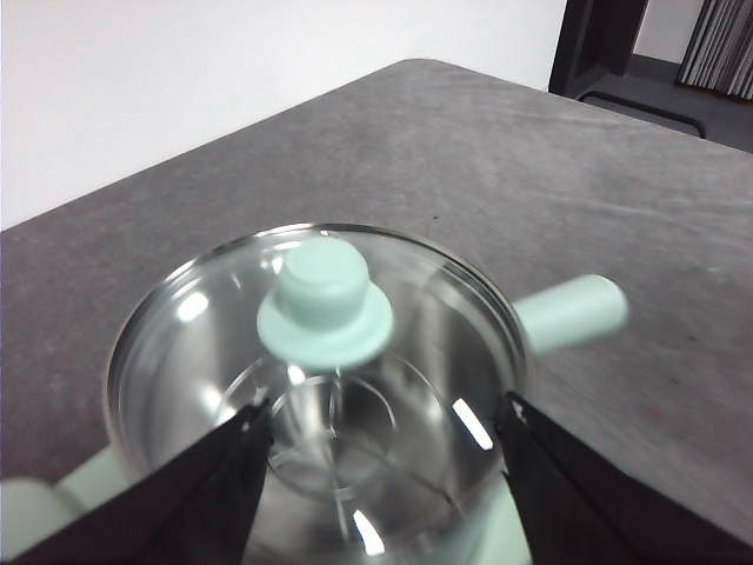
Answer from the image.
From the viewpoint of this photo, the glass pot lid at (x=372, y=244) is 10.3 inches away.
